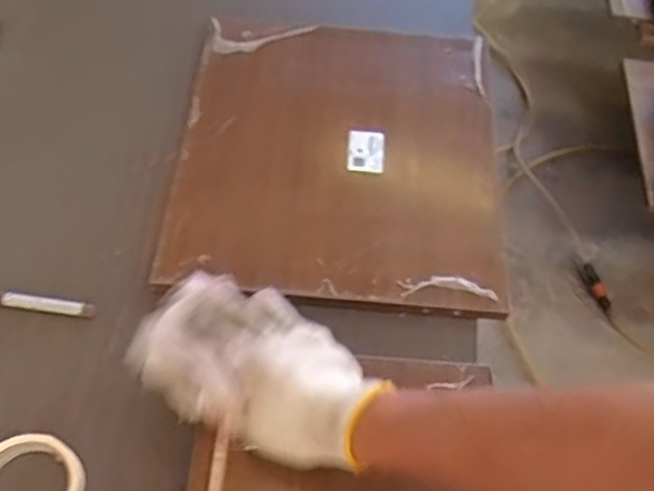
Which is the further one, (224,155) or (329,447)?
(224,155)

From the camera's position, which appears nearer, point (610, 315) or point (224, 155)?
point (224, 155)

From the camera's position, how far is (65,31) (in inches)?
35.75

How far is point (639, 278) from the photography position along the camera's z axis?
146.6 cm

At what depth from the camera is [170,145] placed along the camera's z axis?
79.0 cm

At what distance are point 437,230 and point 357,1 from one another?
0.684 meters

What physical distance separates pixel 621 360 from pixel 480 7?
1.002 meters

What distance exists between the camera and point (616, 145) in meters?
1.700

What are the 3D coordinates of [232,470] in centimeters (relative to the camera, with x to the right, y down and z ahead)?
(-7.6, 18.1, 55.6)

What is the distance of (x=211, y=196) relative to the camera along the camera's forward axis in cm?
75.6

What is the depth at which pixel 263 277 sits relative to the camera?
70.7cm

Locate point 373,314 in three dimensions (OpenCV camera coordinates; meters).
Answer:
(0.048, 0.072, 0.715)

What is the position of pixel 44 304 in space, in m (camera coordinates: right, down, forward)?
(-0.283, 0.059, 0.690)

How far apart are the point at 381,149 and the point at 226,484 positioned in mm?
415

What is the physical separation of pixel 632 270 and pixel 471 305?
0.928 metres

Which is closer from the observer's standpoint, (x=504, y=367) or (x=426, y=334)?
(x=426, y=334)

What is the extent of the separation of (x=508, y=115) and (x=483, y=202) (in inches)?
40.80

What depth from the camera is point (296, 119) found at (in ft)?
2.676

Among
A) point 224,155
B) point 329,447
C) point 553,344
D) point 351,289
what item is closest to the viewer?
point 329,447

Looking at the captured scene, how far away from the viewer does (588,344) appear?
140.8cm

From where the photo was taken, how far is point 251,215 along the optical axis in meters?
0.744

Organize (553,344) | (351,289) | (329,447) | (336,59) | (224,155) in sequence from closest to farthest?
(329,447) < (351,289) < (224,155) < (336,59) < (553,344)

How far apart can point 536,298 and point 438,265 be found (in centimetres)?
81.2
